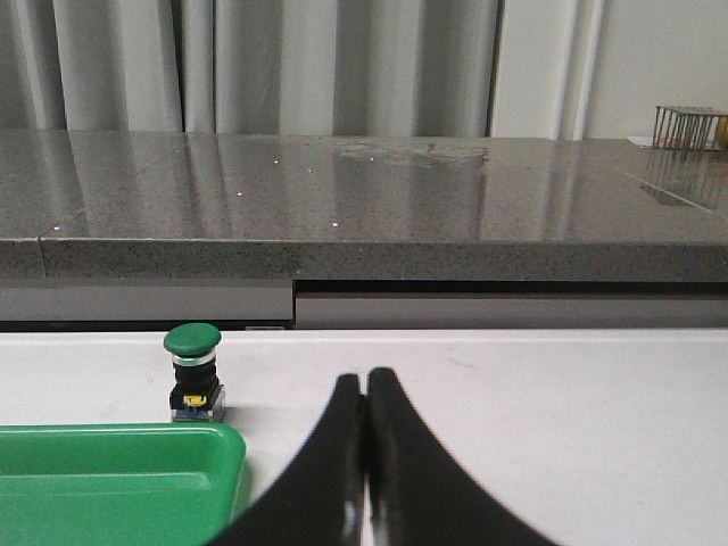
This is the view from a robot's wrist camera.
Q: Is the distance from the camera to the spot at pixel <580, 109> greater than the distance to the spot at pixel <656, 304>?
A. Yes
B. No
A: A
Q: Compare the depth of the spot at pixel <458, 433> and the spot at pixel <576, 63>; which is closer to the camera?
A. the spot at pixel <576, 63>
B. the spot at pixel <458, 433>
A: B
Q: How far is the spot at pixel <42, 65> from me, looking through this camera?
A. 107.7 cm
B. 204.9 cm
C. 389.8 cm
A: A
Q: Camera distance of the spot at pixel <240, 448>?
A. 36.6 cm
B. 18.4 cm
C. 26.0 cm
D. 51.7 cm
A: A
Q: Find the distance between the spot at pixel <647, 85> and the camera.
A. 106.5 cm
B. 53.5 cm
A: A
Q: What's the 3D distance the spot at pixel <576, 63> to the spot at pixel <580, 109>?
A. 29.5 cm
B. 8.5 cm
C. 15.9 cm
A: B
